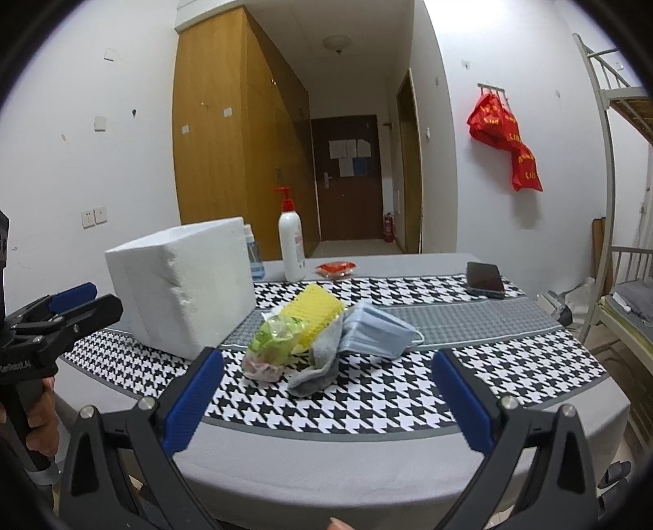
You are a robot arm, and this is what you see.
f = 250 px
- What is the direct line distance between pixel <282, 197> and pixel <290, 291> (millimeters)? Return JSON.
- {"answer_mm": 1935}
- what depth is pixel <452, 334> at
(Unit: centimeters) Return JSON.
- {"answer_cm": 30.4}
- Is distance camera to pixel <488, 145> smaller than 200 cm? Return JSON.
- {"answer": true}
